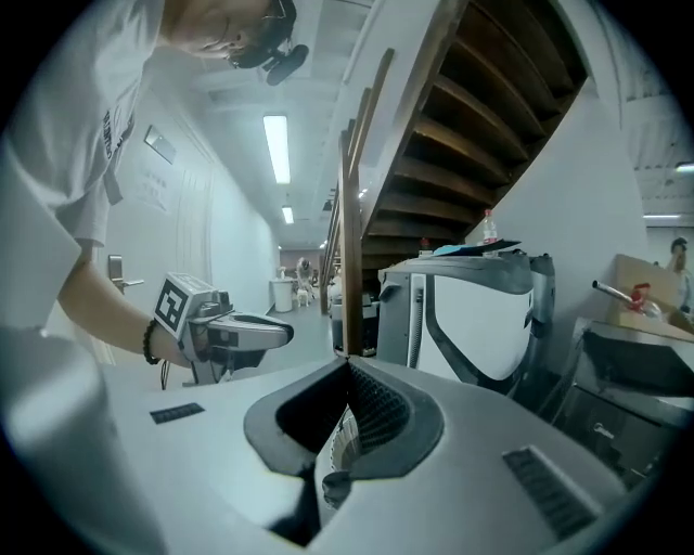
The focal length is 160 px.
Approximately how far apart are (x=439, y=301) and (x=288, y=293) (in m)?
3.477

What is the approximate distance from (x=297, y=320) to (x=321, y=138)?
2867mm

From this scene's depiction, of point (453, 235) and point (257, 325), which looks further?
point (453, 235)

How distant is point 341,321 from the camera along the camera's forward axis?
168.8 centimetres

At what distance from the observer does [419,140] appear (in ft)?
2.410

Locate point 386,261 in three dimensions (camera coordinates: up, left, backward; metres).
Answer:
(0.159, -0.414, -1.783)

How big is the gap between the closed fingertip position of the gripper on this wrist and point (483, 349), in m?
0.539

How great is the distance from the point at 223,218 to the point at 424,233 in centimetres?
211.2

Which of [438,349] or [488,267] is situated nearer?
[488,267]

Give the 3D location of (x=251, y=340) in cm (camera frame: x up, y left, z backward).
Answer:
(-7.9, 12.0, -17.5)

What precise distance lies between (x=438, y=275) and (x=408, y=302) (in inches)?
7.12

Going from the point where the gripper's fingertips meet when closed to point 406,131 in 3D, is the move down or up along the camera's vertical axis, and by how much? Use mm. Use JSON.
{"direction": "up", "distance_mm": 793}

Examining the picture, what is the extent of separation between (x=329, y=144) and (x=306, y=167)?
2.254 ft

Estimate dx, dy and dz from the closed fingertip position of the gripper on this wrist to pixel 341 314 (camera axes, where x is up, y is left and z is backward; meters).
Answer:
(-0.350, 0.077, -1.569)

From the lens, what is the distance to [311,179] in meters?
2.470

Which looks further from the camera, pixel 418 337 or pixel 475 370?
pixel 418 337

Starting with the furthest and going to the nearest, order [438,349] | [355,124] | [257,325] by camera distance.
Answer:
[355,124] > [438,349] > [257,325]

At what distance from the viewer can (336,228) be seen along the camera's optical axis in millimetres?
1909

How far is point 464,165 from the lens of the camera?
90.7 cm

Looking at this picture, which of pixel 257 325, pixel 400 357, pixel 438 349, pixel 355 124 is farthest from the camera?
pixel 355 124

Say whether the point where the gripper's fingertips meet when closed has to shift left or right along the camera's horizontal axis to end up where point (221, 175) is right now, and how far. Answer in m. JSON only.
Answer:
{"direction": "left", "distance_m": 1.333}

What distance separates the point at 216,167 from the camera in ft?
3.855

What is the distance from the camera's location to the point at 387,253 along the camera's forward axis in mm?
1618

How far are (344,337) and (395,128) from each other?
1651 millimetres

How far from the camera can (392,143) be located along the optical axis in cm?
77.2

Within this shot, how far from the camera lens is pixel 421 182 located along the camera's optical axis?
976 mm

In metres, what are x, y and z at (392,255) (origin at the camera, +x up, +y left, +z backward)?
(0.225, -0.462, -1.729)
